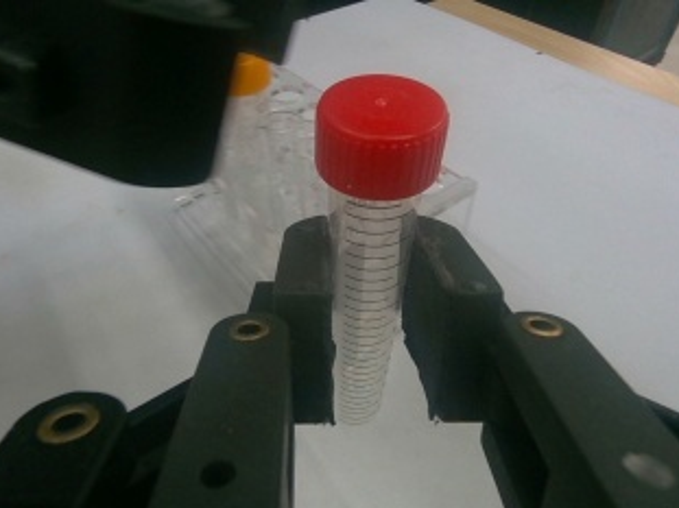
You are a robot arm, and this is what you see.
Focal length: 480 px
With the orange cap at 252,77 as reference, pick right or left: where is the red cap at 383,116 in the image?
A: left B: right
B
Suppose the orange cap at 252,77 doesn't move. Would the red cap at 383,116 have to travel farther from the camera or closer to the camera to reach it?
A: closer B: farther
B
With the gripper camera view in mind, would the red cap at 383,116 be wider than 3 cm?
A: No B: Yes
A
